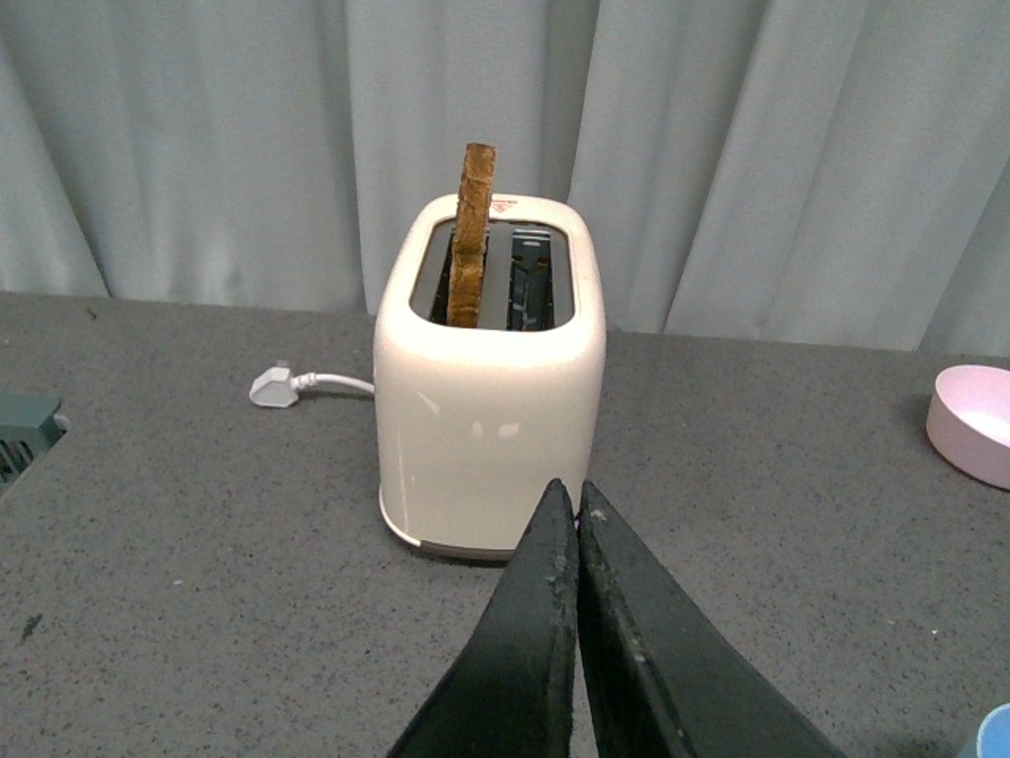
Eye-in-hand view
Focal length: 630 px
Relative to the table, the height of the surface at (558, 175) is 14.9 cm.
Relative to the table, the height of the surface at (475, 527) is 4.1 cm.
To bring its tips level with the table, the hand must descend 25.2 cm.
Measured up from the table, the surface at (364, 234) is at 8.6 cm.
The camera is 32.7 cm above the table.
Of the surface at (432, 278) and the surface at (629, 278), the surface at (432, 278) is higher.
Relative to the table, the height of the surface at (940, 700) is 0.0 cm.
